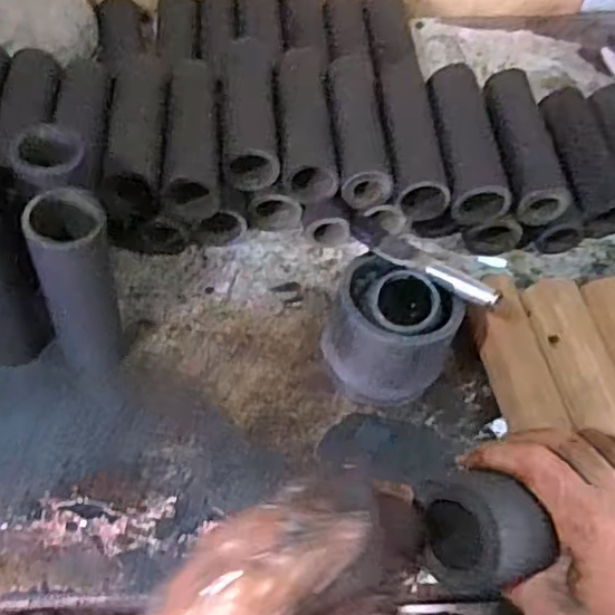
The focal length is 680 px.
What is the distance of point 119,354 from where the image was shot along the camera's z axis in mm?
610

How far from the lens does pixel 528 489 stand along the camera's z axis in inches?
13.14

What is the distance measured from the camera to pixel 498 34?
0.965 m

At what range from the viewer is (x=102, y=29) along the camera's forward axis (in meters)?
0.860

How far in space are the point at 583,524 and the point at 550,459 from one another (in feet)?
0.103

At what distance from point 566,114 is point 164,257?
47.1cm

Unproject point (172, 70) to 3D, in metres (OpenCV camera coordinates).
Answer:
(-0.150, -0.254, 0.744)

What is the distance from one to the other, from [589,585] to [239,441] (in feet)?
1.047

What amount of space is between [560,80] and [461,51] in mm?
129

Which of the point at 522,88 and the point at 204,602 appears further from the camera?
the point at 522,88

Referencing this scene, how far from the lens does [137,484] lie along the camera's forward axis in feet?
1.796

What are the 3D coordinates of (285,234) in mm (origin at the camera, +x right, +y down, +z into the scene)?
(-28, -74, 732)

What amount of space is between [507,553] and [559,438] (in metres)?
0.070

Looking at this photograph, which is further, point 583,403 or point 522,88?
point 522,88

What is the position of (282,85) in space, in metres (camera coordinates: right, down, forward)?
(-0.031, -0.234, 0.744)

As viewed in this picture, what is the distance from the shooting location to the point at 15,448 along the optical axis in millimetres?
548

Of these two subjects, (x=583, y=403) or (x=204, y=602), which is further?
(x=583, y=403)

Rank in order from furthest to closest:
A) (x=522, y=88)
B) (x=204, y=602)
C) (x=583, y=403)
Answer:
(x=522, y=88) → (x=583, y=403) → (x=204, y=602)

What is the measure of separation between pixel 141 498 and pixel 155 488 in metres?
0.014

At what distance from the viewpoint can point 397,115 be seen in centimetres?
72.4

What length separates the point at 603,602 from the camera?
32.0 cm

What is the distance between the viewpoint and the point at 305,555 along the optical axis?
288 mm

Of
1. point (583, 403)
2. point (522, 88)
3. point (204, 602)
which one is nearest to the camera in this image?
point (204, 602)
